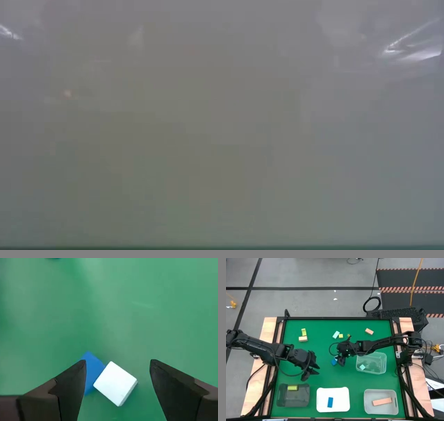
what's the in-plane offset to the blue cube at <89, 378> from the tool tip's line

Left by 1.0 in, down by 1.4 in.

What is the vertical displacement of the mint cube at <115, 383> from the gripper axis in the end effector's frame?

Down by 1.1 in.

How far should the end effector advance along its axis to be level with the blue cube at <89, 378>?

1.3 in.

